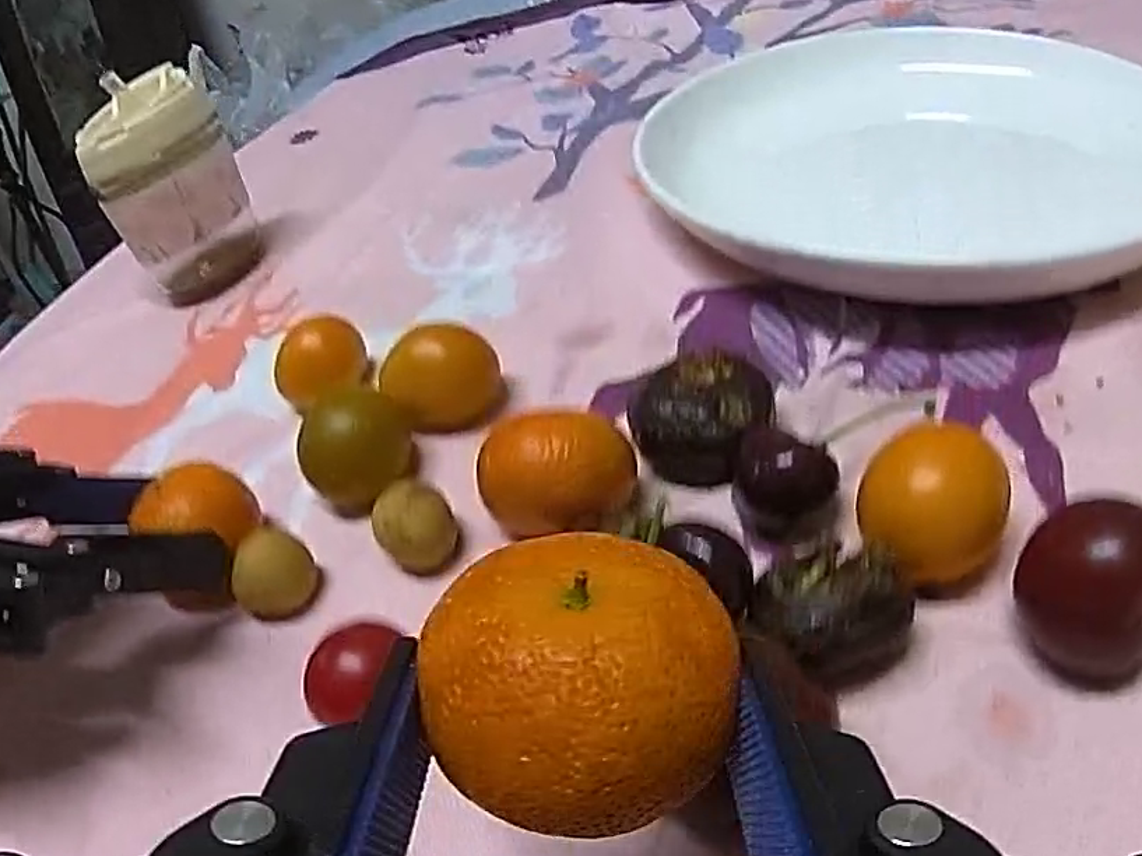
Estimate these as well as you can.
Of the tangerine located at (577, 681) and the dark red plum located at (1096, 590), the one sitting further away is the dark red plum.
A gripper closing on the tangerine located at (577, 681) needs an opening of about 0.042 metres.
